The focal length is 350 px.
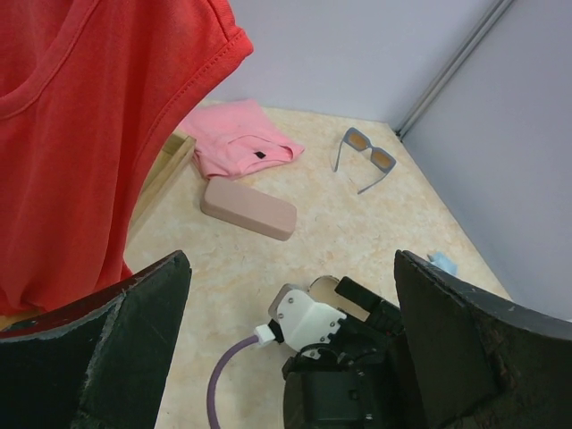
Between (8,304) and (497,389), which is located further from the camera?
(8,304)

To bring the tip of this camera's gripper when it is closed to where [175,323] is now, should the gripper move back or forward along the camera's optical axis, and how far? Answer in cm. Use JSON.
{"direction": "back", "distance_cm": 1.9}

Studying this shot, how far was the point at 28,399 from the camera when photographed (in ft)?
0.203

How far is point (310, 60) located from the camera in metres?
0.797

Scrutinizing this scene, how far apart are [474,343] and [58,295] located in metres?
0.312

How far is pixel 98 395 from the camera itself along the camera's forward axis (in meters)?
0.080

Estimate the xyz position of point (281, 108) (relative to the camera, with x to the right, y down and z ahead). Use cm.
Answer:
(-2.4, -26.8, 87.7)

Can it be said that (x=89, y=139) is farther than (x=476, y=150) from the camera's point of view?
No

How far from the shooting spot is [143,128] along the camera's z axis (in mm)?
165

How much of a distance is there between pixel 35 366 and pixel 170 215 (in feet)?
1.687

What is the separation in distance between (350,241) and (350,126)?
0.413 metres

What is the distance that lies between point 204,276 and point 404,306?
1.367ft

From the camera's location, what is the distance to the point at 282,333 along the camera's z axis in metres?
0.362

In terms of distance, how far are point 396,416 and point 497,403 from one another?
22.0 centimetres

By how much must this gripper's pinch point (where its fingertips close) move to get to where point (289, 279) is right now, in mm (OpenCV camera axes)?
(-3, 85, 419)

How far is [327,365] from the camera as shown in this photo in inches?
14.30

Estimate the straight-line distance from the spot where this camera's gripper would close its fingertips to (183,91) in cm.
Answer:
8.7

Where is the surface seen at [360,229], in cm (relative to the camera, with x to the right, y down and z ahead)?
(14.3, 2.9, 71.4)

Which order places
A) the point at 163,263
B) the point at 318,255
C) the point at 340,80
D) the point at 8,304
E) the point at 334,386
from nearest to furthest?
the point at 163,263
the point at 334,386
the point at 8,304
the point at 318,255
the point at 340,80

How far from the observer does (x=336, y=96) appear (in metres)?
0.915

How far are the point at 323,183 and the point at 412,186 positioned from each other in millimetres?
281

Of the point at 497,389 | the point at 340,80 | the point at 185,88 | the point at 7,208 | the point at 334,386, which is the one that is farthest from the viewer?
the point at 340,80

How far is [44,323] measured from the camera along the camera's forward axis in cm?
7.5

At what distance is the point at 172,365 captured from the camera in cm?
42.2

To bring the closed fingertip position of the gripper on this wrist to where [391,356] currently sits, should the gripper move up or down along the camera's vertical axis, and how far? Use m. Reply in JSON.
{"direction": "down", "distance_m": 0.092}

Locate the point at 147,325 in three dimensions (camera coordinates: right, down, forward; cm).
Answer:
(-4.4, 3.4, 10.7)

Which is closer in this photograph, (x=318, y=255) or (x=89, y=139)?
(x=89, y=139)
